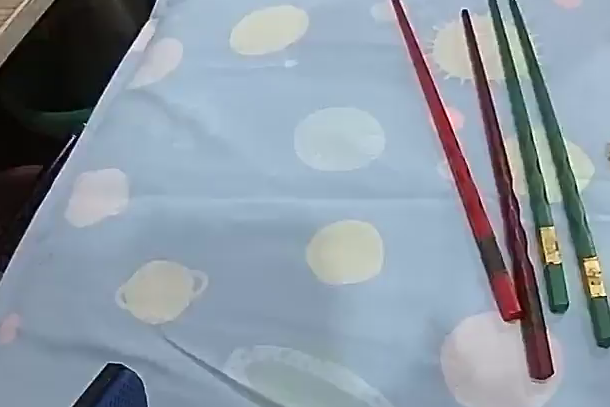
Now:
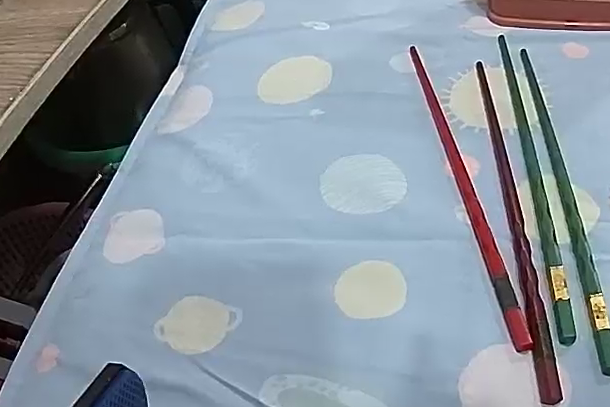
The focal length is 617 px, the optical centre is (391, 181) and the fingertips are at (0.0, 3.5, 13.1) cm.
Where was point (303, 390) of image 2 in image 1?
[273, 362]
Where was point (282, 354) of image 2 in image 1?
[251, 323]
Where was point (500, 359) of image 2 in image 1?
[486, 329]
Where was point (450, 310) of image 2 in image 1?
[432, 274]
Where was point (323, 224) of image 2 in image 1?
[297, 182]
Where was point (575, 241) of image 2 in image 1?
[567, 200]
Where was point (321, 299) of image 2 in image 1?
[293, 262]
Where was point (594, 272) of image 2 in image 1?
[588, 234]
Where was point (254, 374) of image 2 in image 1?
[221, 345]
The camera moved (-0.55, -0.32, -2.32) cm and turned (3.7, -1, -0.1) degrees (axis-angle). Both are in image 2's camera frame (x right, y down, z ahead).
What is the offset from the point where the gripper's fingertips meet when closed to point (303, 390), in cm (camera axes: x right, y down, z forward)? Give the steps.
Same point in image 1: (273, 362)
Lens distortion: small
With the camera's turn undone = (273, 362) rotated by (-3.7, 1, 0.1) degrees = (281, 405)
Parallax in x = 281 - 303 = -22 px
Pixels from centre = 281 - 391 = -110 px
Depth = (focal length * move right - pixels from centre * move ahead) / parallax = (617 * (-0.55) - (-110) * (-2.32)) / (-22) = (-339.35 - 255.2) / (-22) = -594.55 / (-22) = 27.0 cm
Right of the camera: about -4.1 cm
Down from the camera: about 9.6 cm
Offset = (right, down, depth) - fingertips = (-4.1, 9.6, 27.0) - (0.0, 3.5, 13.1) = (-4.1, 6.1, 13.9) cm
Between the fingers? no
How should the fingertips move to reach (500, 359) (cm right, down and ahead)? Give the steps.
Same point in image 1: (486, 329)
Lens distortion: too large to triangulate
Estimated depth: about 26.4 cm
Right of the camera: about 4.9 cm
Down from the camera: about 7.9 cm
Offset = (right, down, depth) - fingertips = (4.9, 7.9, 26.4) - (0.0, 3.5, 13.1) = (4.9, 4.4, 13.3) cm
Between the fingers? no
